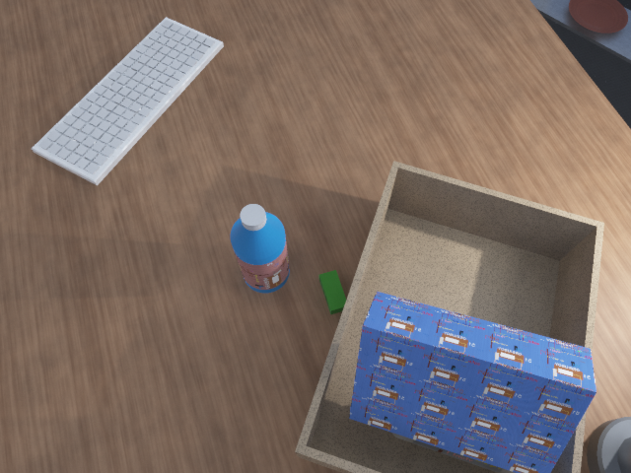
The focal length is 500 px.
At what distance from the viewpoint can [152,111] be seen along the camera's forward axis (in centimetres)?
87.7

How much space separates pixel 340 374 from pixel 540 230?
0.355 meters

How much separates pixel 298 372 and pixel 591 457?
0.398 m

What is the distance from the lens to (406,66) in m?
0.946

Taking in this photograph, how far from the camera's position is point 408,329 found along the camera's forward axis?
49.7 centimetres

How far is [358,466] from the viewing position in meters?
0.530

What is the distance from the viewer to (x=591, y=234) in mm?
670

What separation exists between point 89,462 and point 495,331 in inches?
20.61

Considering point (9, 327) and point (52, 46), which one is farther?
point (52, 46)

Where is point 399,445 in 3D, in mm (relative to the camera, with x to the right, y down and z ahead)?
(110, 273, 646)

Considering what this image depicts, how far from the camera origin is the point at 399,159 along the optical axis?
2.791 feet

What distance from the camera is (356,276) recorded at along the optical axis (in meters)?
0.627

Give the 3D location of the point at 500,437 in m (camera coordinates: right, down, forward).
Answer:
(0.194, 0.211, 0.514)

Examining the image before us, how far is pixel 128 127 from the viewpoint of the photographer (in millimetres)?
859

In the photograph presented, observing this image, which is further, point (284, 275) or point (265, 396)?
point (284, 275)

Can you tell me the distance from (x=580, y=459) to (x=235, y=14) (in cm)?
94.7

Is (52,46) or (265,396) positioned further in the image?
(52,46)

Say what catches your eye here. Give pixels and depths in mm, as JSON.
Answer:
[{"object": "keyboard", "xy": [127, 101], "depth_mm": 884}, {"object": "bottle", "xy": [260, 249], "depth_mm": 627}, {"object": "box", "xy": [469, 384], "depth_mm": 490}, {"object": "block", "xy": [332, 292], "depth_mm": 725}]
